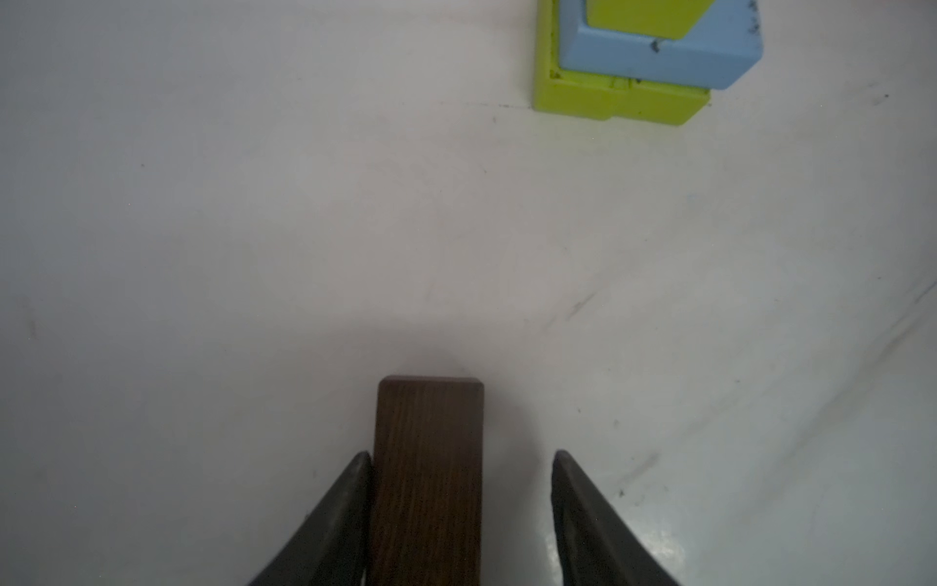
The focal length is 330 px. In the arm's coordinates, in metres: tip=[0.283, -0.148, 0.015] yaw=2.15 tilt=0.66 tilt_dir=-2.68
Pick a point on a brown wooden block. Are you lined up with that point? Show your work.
Brown wooden block: at (424, 544)
Going straight down, the gripper lands at: (461, 474)
Gap right in the picture ~ -0.010 m
Gap up in the picture ~ -0.008 m
Picture right, in the arm's axes = (cos(yaw), sin(yaw)) = (cos(2.15), sin(2.15)) = (-0.547, 0.837)
Picture up, in the arm's axes = (-sin(yaw), cos(yaw)) = (-0.837, -0.547)
Move = gap right * picture right + gap up * picture up = -0.010 * (-0.547, 0.837) + (-0.008) * (-0.837, -0.547) = (0.012, -0.004) m
Target = tip + move = (0.283, -0.148) + (0.012, -0.004) = (0.295, -0.152) m
Distance to move = sqrt(0.012**2 + (-0.004)**2) = 0.013 m
Lined up (within 0.02 m)? 0.013 < 0.02, so yes
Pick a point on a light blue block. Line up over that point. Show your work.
Light blue block: at (704, 59)
Going straight down, the gripper lands at: (461, 474)
Gap right in the picture ~ 0.076 m
Gap up in the picture ~ 0.116 m
Picture right, in the arm's axes = (cos(yaw), sin(yaw)) = (cos(2.15), sin(2.15)) = (-0.547, 0.837)
Picture up, in the arm's axes = (-sin(yaw), cos(yaw)) = (-0.837, -0.547)
Move = gap right * picture right + gap up * picture up = 0.076 * (-0.547, 0.837) + 0.116 * (-0.837, -0.547) = (-0.139, 0.000) m
Target = tip + move = (0.283, -0.148) + (-0.139, 0.000) = (0.144, -0.148) m
Distance to move = sqrt((-0.139)**2 + 0.000**2) = 0.139 m
Lined up to begin with (within 0.02 m)? 0.139 >= 0.02, so no
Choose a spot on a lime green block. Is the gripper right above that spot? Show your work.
Lime green block: at (597, 96)
Going straight down, the gripper lands at: (461, 474)
Gap right in the picture ~ 0.048 m
Gap up in the picture ~ 0.114 m
Picture right, in the arm's axes = (cos(yaw), sin(yaw)) = (cos(2.15), sin(2.15)) = (-0.547, 0.837)
Picture up, in the arm's axes = (-sin(yaw), cos(yaw)) = (-0.837, -0.547)
Move = gap right * picture right + gap up * picture up = 0.048 * (-0.547, 0.837) + 0.114 * (-0.837, -0.547) = (-0.122, -0.022) m
Target = tip + move = (0.283, -0.148) + (-0.122, -0.022) = (0.161, -0.170) m
Distance to move = sqrt((-0.122)**2 + (-0.022)**2) = 0.124 m
Lined up (within 0.02 m)? 0.124 >= 0.02, so no
